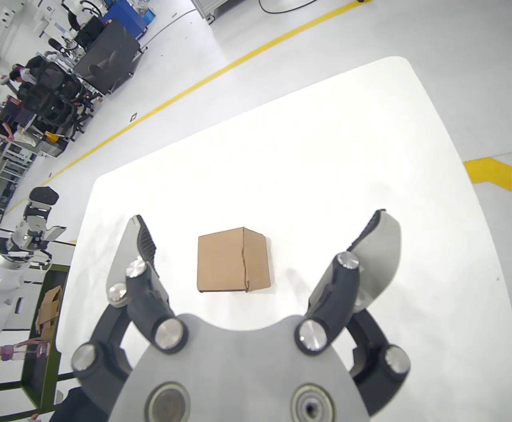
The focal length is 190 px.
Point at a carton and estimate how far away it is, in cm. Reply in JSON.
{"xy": [232, 264], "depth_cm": 26.0}
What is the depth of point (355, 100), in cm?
34.0
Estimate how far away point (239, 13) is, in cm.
216.6
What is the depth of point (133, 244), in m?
0.097
